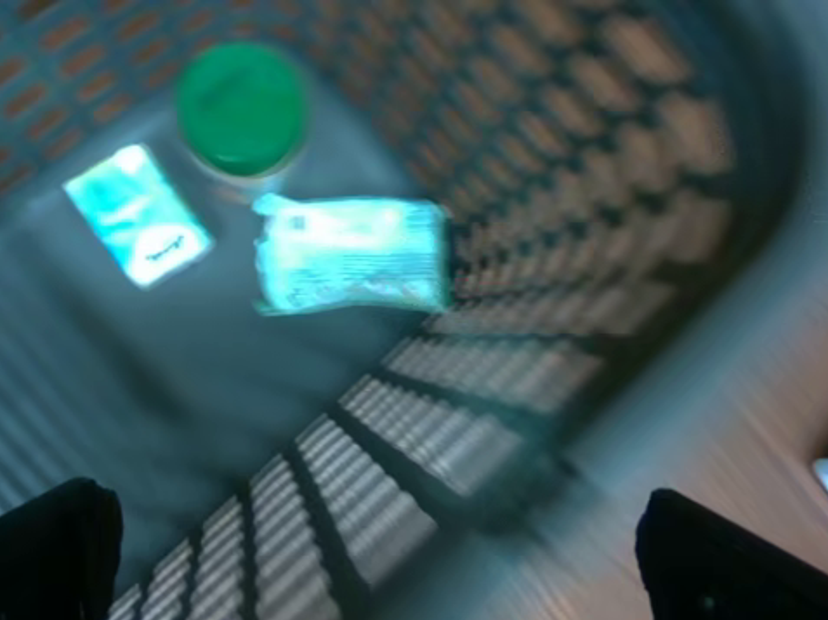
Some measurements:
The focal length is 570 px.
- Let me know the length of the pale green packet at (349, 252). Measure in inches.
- I'd put the pale green packet at (349, 252) at 4.7 in.
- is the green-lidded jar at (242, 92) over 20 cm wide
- No.
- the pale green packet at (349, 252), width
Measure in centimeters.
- My estimate is 6.8 cm.
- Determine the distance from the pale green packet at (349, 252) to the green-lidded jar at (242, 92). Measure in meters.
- Looks like 0.113 m.
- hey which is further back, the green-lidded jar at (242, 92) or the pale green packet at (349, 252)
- Probably the pale green packet.
